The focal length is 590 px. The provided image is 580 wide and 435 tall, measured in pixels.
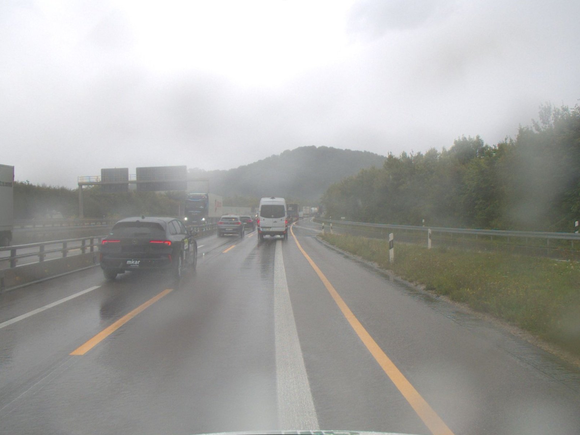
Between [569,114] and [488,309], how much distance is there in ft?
106

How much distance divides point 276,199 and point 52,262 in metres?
24.4

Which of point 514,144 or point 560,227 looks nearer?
point 560,227

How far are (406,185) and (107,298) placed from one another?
5219 centimetres

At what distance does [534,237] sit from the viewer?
37076mm

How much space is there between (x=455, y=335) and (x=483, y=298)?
279 cm

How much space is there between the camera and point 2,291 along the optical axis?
1175cm

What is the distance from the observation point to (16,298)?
11791 millimetres

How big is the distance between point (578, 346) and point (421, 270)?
806 cm

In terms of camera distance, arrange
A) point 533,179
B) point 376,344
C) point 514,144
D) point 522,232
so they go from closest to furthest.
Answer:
1. point 376,344
2. point 522,232
3. point 533,179
4. point 514,144

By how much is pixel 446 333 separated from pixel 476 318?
2.65 m

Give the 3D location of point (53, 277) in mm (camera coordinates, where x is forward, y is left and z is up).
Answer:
(13752, 5586, -1353)

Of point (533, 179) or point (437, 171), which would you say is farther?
point (437, 171)

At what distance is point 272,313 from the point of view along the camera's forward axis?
8.95 m

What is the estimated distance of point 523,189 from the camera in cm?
4171

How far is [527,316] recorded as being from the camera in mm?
8572

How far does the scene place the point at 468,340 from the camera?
723 cm

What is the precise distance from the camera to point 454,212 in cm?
5095

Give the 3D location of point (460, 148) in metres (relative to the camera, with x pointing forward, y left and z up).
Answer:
(67.48, -19.54, 7.62)

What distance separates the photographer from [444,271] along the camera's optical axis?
1418 centimetres

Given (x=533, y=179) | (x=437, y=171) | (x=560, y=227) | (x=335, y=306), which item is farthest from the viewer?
(x=437, y=171)

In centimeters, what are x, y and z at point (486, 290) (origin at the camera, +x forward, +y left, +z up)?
(1078, -360, -128)

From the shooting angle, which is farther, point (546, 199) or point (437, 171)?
point (437, 171)
